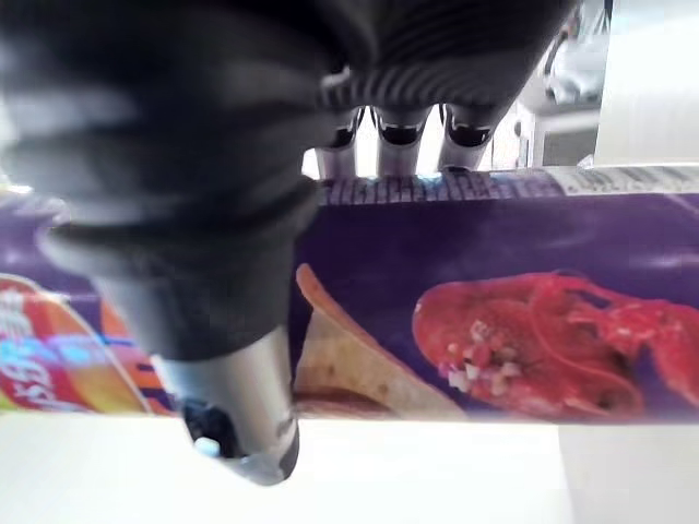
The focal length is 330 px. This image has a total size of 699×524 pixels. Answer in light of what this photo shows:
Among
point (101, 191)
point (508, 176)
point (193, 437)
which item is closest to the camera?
point (101, 191)

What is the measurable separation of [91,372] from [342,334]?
6.9cm

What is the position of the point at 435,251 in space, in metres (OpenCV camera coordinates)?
(0.023, -0.006, 0.079)

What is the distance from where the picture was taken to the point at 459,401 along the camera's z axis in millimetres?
83

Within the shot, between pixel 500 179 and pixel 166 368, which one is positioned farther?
pixel 500 179

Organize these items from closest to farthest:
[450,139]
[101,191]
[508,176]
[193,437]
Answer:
1. [101,191]
2. [193,437]
3. [508,176]
4. [450,139]

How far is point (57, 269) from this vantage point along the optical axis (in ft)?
0.27

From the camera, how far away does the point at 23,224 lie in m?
0.09

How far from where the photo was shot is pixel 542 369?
0.257 feet

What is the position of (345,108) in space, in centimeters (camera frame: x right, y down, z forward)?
(0.1, -3.4, 6.7)

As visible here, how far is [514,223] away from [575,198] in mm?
17

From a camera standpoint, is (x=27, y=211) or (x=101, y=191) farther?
(x=27, y=211)

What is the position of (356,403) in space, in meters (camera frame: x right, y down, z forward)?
(0.004, 0.033, 0.085)

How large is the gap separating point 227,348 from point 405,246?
46 mm

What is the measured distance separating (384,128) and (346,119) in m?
0.04

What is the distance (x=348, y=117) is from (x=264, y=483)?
95mm

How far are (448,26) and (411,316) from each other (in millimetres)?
56

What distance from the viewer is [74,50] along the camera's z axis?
0.117 ft

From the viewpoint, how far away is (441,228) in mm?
79

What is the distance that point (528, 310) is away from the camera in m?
0.08

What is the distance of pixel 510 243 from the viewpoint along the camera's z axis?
0.254 ft

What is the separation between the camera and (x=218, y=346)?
2.40 inches
